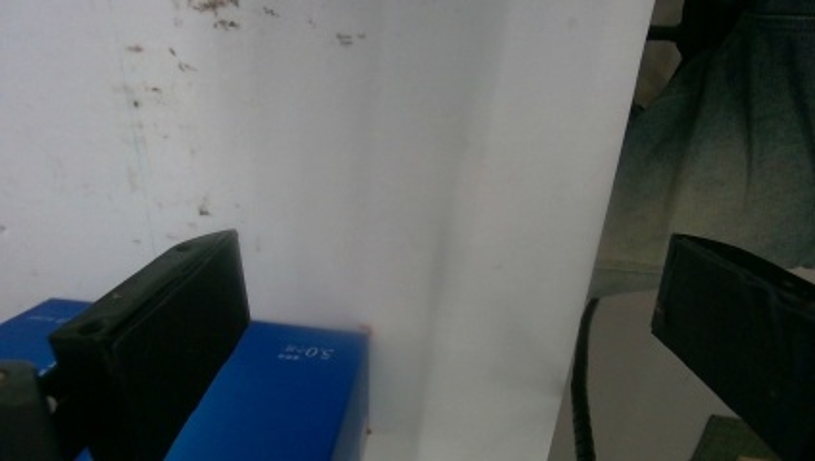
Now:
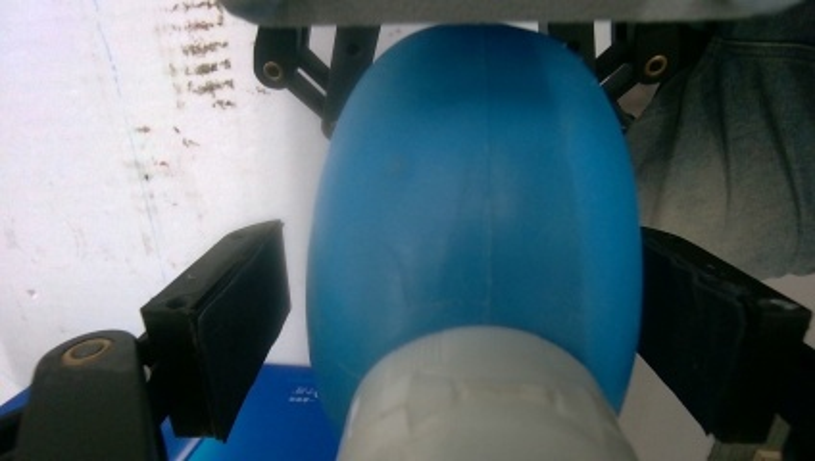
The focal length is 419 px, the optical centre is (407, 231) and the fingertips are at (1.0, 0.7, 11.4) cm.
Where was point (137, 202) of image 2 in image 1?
[124, 132]
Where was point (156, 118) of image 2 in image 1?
[150, 36]
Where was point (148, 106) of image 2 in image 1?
[142, 22]
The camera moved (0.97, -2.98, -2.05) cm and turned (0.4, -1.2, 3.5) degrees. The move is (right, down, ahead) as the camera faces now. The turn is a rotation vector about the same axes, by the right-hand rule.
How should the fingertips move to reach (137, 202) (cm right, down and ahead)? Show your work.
Same point in image 1: (124, 132)
Lens distortion: small
With the camera's turn undone = (124, 132) rotated by (-0.4, 1.2, -3.5) degrees = (132, 153)
Shift in y = 153 - 202 = -49 px
Pixels from centre = 153 - 231 = -78 px
Depth = (focal length · move down - pixels from centre · move ahead) / shift = (419 · (-2.98) - (-78) · (-2.05)) / (-49) = (-1248.62 - 159.9) / (-49) = -1408.52 / (-49) = 28.7 cm
Right of the camera ≈ -18.7 cm
Down from the camera ≈ -2.0 cm
From the fingertips = (right, down, depth) - fingertips = (-18.7, -2.0, 28.7) - (1.0, 0.7, 11.4) = (-19.7, -2.7, 17.3) cm
Between the fingers? no
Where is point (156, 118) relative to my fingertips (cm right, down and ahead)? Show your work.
Same point in image 1: (150, 36)
Lens distortion: small
With the camera's turn undone = (150, 36) rotated by (-0.4, 1.2, -3.5) degrees = (152, 58)
Shift in y = 58 - 118 = -60 px
Pixels from centre = 58 - 231 = -173 px
Depth = (focal length · move down - pixels from centre · move ahead) / shift = (419 · (-2.98) - (-173) · (-2.05)) / (-60) = (-1248.62 - 354.65) / (-60) = -1603.27 / (-60) = 26.7 cm
Right of the camera ≈ -16.2 cm
Down from the camera ≈ -7.3 cm
From the fingertips = (right, down, depth) - fingertips = (-16.2, -7.3, 26.7) - (1.0, 0.7, 11.4) = (-17.2, -8.0, 15.3) cm
Between the fingers? no
